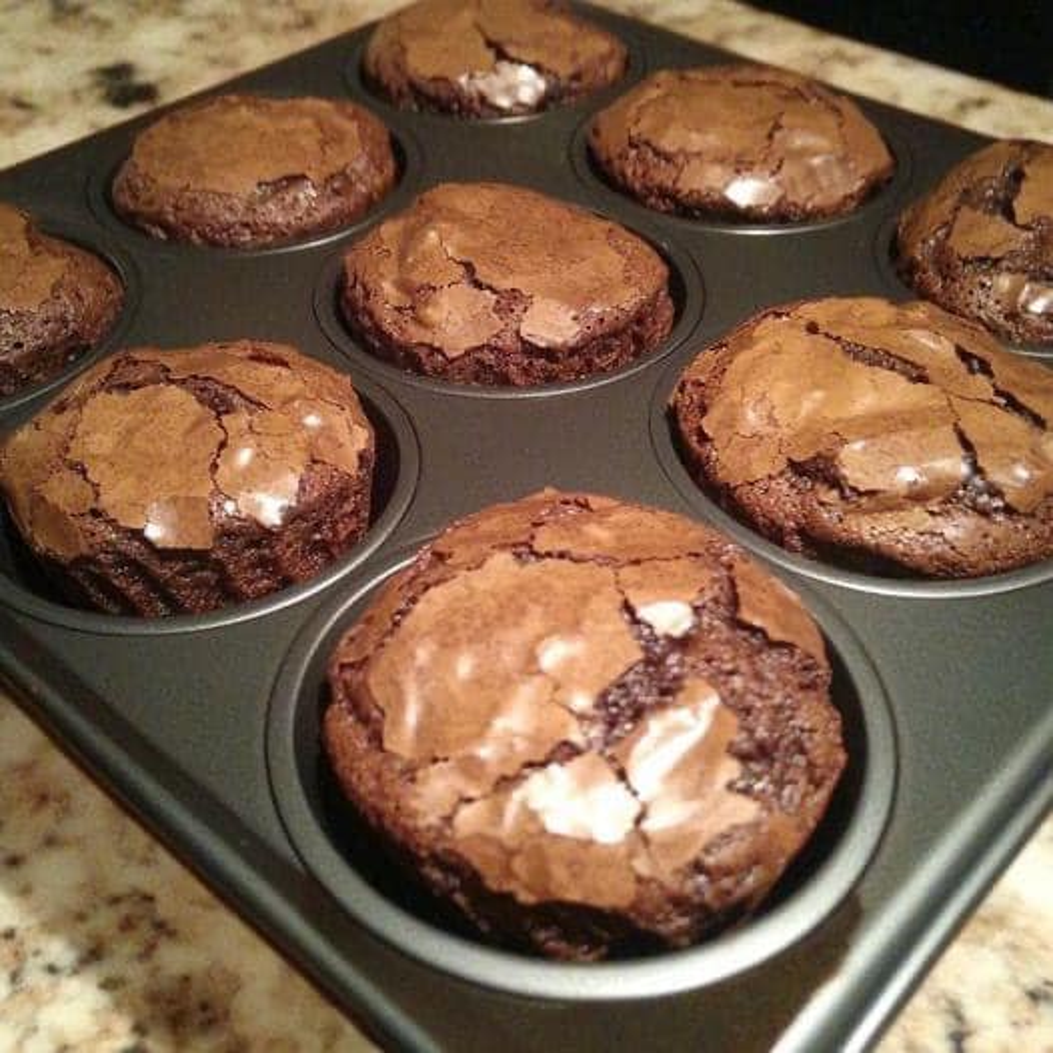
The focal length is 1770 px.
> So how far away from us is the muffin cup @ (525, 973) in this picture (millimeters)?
195 mm
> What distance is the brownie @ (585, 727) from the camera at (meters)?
0.203 m
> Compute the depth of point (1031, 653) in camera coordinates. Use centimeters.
22.7 cm
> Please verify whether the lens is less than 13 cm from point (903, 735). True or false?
False
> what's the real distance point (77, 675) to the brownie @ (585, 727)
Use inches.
2.7 in
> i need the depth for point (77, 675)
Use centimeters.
22.7 cm
